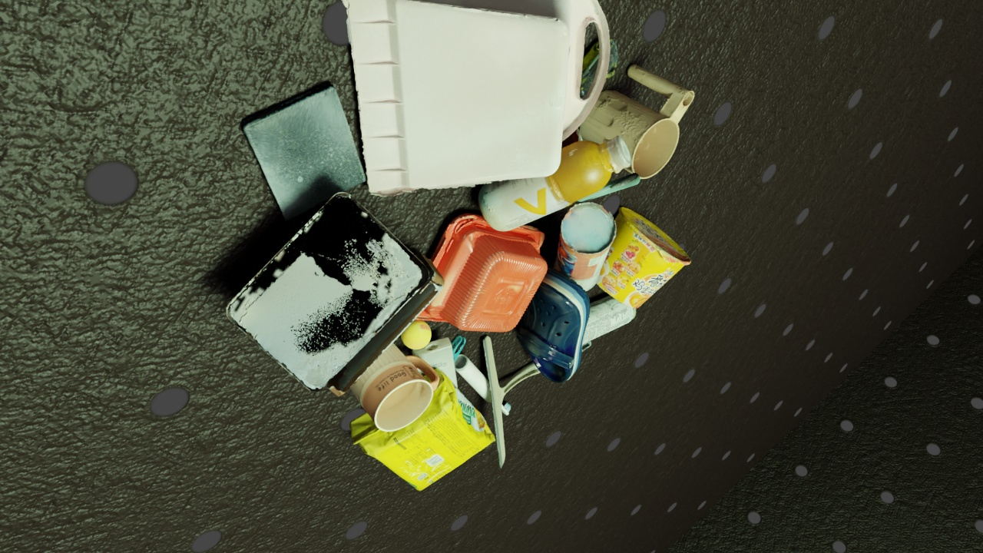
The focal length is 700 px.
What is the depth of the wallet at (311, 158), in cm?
70.1
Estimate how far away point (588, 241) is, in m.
0.934
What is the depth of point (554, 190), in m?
0.815
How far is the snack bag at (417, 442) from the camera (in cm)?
105.5
